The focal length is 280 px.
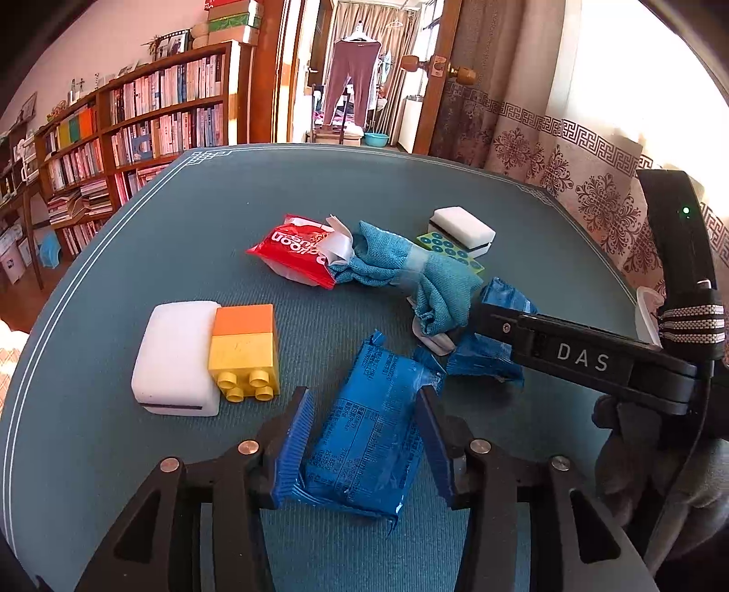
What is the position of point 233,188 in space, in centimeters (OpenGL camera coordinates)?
(-16.3, 16.2, -28.9)

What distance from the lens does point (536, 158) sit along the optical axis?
56.2 cm

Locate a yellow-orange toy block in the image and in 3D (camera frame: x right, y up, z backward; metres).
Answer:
[246, 350], at (-0.057, -0.014, -0.123)

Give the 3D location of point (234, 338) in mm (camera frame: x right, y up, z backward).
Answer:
(-64, -9, -126)

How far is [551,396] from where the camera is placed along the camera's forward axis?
16.4cm

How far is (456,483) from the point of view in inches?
2.59

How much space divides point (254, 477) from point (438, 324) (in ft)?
0.427

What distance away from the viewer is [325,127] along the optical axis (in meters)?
2.489

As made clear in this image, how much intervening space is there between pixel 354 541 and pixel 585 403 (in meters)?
0.191

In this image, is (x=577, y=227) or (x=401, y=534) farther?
(x=577, y=227)

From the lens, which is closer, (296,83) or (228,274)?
(228,274)

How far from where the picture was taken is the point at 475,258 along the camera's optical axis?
0.257 meters

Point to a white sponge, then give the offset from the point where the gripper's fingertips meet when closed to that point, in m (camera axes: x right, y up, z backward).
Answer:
(175,359), offset (-0.093, 0.016, 0.018)

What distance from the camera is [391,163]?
0.398 m

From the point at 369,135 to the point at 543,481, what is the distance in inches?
160.52

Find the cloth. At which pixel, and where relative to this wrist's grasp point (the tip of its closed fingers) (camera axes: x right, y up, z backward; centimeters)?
(410, 269), offset (2.8, 6.7, -4.4)

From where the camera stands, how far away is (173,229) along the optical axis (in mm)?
226

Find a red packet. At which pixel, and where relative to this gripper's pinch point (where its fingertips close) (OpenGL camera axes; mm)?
(296, 251), offset (-47, 82, -52)

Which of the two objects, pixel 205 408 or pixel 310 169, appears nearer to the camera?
pixel 205 408

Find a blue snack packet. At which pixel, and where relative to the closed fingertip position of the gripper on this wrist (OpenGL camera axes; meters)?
(369, 432), offset (0.001, -0.013, 0.016)

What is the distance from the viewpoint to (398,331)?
18.4 centimetres
